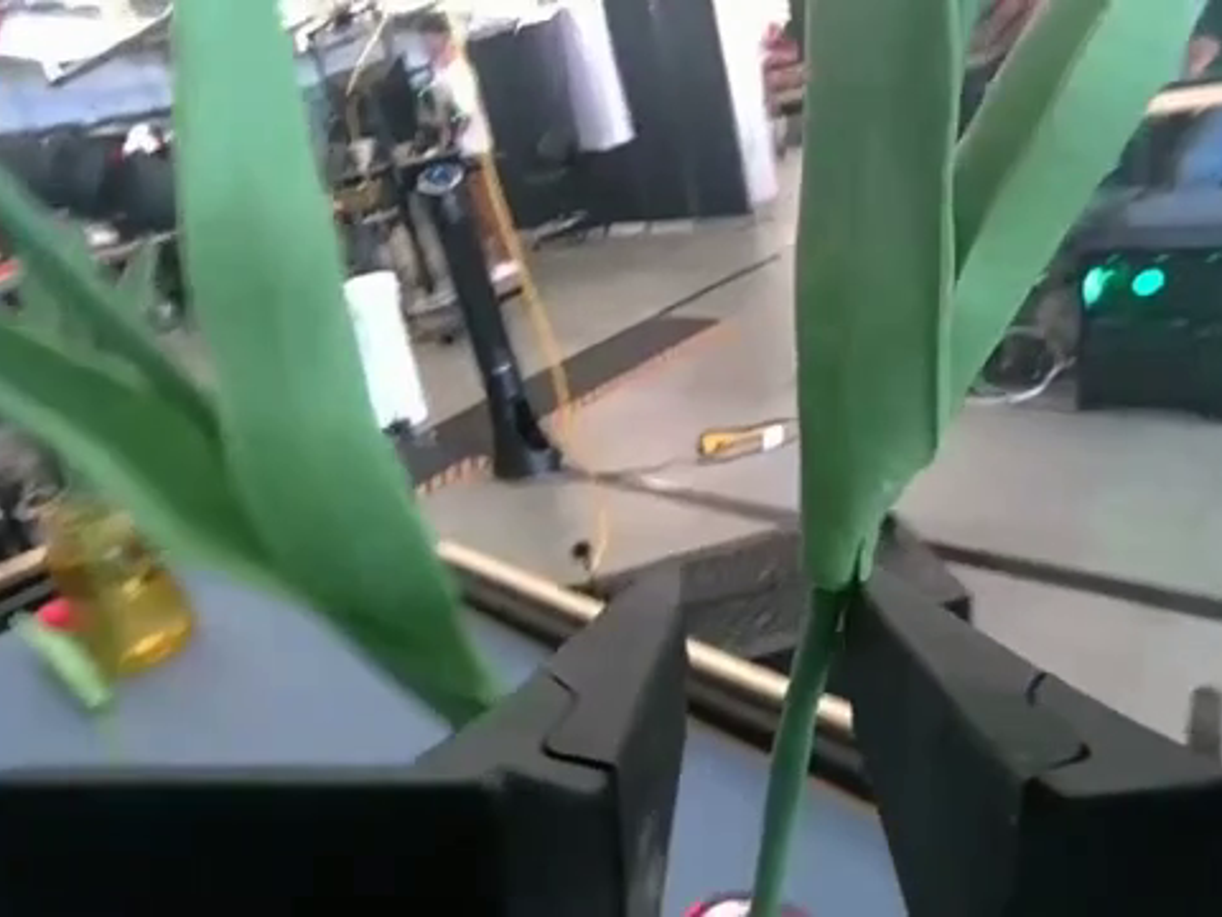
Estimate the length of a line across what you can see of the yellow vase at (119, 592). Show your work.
Physical span ~ 11.8 cm
Opposite edges: (72, 498), (154, 662)
Span in pixels = sqrt((154 - 72)**2 + (662 - 498)**2) = 183 px
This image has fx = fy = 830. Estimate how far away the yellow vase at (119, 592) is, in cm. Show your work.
Depth = focal length * physical span / span in pixels = 830 * 11.8 / 183 = 53.5 cm
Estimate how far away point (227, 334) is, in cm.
9.6
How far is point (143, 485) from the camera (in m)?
0.104
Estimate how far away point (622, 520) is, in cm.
251.7
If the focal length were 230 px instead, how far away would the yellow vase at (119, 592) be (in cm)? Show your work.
Depth = focal length * physical span / span in pixels = 230 * 11.8 / 183 = 14.8 cm
